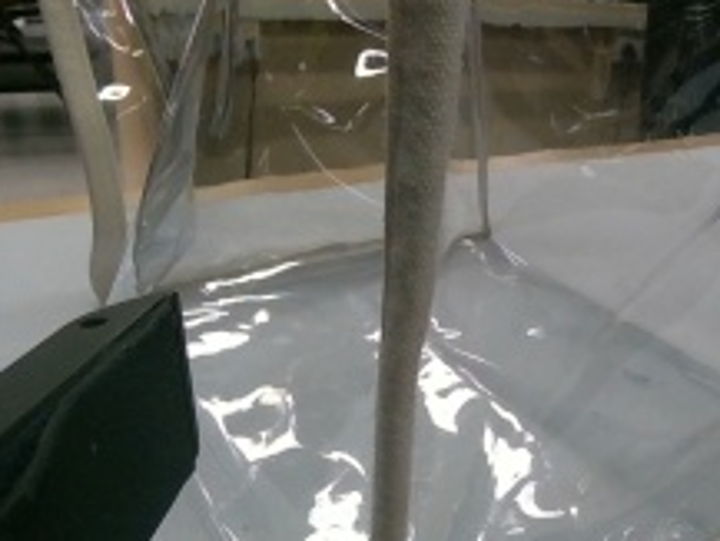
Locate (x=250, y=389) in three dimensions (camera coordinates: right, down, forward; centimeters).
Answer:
(-3.9, 4.4, 26.9)

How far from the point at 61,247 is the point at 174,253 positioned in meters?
0.062

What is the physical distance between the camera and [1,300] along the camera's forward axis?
33.4 cm

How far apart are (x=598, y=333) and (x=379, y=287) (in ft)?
0.343

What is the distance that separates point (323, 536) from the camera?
0.204 m

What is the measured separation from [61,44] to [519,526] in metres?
0.220

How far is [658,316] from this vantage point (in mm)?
328

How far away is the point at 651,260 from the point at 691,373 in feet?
0.431

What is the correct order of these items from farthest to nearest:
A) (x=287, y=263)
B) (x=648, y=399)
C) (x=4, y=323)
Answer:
(x=287, y=263)
(x=4, y=323)
(x=648, y=399)

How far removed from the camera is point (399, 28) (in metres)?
0.086

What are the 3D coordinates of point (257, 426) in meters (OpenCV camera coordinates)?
(-0.034, 0.053, 0.250)

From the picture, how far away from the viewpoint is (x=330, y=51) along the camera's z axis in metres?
0.383

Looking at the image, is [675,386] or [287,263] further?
[287,263]

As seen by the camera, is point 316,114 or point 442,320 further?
point 316,114

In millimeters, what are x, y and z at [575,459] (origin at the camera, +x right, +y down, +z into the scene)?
(72, 63, 231)

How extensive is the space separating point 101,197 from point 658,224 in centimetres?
33.6

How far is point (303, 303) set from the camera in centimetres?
32.9

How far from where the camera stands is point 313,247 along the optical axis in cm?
38.3

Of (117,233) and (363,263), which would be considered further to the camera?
(363,263)

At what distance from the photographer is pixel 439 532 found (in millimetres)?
203

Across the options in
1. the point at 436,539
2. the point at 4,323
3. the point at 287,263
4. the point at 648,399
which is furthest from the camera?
the point at 287,263

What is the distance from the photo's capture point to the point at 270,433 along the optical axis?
0.808 ft

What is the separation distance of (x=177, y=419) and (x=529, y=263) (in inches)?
12.39
